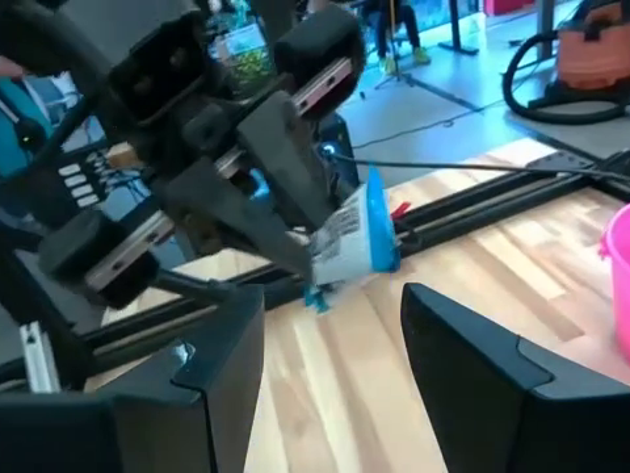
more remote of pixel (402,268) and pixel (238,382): pixel (402,268)
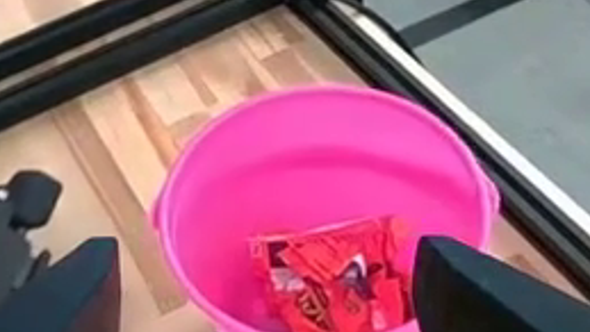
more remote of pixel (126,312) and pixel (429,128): pixel (126,312)
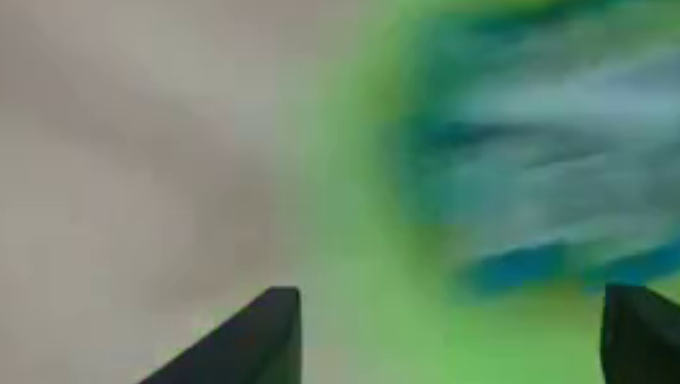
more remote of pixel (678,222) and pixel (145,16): pixel (145,16)
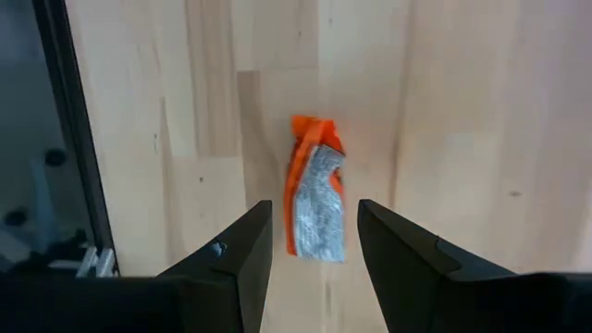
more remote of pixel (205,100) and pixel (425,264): pixel (205,100)
